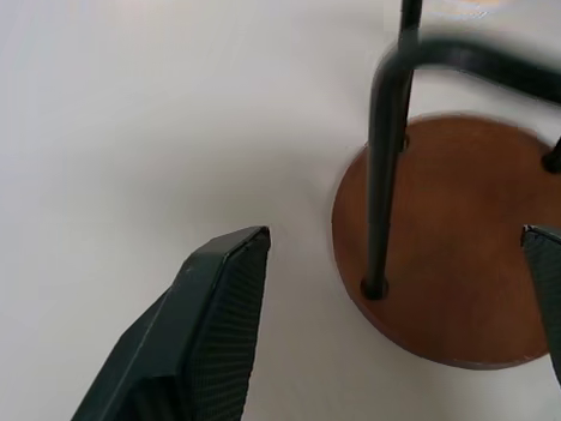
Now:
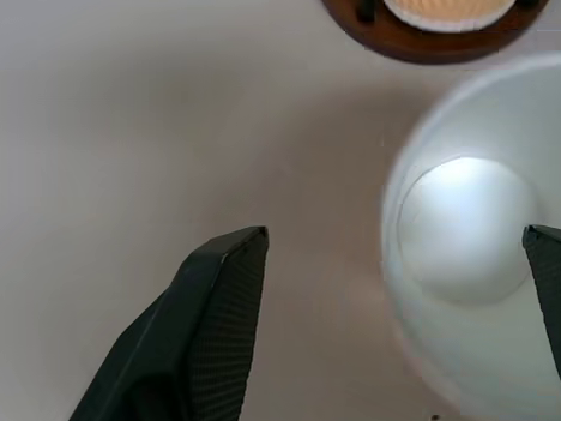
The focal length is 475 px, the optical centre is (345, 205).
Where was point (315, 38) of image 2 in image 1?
[315, 301]
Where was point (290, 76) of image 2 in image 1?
[275, 337]
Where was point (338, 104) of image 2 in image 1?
[317, 387]
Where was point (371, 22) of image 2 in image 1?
[377, 300]
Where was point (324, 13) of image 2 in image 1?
[331, 274]
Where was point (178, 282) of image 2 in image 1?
on the gripper
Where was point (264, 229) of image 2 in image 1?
on the gripper
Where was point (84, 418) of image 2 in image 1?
on the gripper
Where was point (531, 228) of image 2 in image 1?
on the gripper
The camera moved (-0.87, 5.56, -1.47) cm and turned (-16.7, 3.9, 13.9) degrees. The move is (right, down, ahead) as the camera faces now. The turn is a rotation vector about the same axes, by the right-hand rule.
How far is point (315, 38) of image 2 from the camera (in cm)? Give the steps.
Match in image 1: (315, 301)
Lens distortion: small
Without the rotation = (315, 301) rotated by (16.7, -3.9, -13.9) degrees = (290, 171)
Disparity in y = 171 - 38 = 133 px
Pixels from centre = 171 - 205 = -34 px
Depth = (focal length · move down - pixels from centre · move ahead) / disparity = (475 · 5.56 - (-34) · (-1.47)) / 133 = (2641 - 49.98) / 133 = 2591.02 / 133 = 19.5 cm
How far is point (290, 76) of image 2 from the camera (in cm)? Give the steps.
Match in image 1: (275, 337)
Lens distortion: small
Without the rotation = (275, 337) rotated by (16.7, -3.9, -13.9) degrees = (262, 213)
Disparity in y = 213 - 76 = 137 px
Pixels from centre = 213 - 205 = 8 px
Depth = (focal length · move down - pixels from centre · move ahead) / disparity = (475 · 5.56 - 8 · (-1.47)) / 137 = (2641 - (-11.76)) / 137 = 2652.76 / 137 = 19.4 cm
